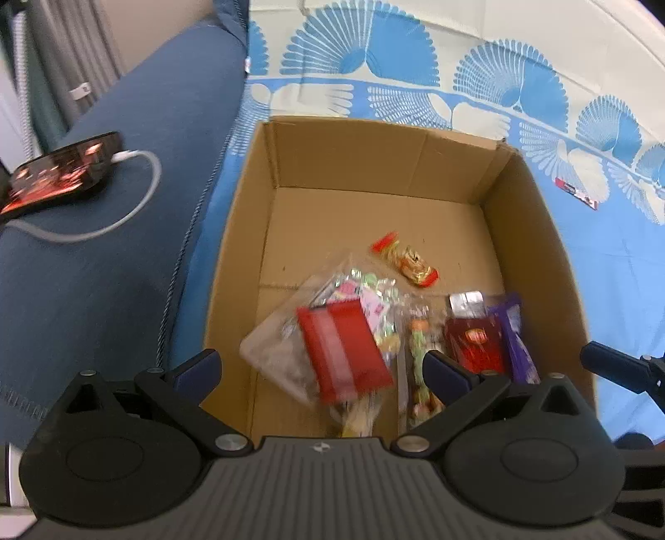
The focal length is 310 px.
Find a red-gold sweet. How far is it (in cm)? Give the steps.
Position in the image: (405, 261)
Edge pixels: (379, 239), (435, 283)
Size in the image = √((435 − 379)² + (283 − 239)²) = 71 px
Actual size ≈ 7.6 cm
Depth = focal length × actual size ÷ size in the image = 310 × 7.6 ÷ 71 = 33.2 cm
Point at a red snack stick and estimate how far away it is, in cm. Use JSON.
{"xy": [575, 193], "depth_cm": 41.1}
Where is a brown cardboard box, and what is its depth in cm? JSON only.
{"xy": [249, 233], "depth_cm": 26.4}
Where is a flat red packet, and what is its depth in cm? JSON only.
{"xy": [344, 354], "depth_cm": 22.7}
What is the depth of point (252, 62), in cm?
42.3
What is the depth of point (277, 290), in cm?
29.8
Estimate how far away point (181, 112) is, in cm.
29.5
